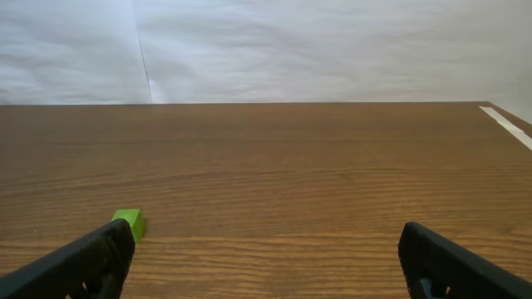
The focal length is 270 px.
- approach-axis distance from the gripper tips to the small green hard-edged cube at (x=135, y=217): 15.5 cm.
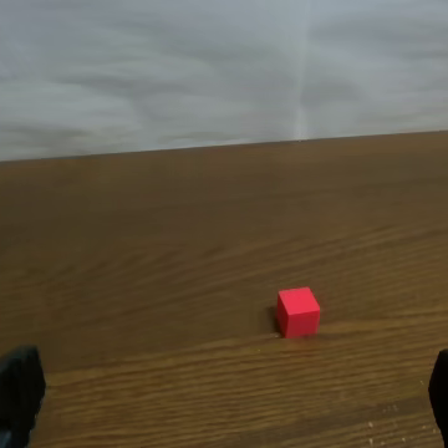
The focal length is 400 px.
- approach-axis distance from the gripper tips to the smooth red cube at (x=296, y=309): 17.5 cm.
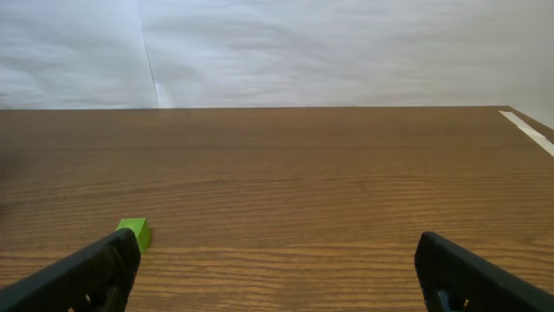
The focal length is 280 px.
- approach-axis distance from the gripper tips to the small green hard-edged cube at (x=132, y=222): 16.1 cm.
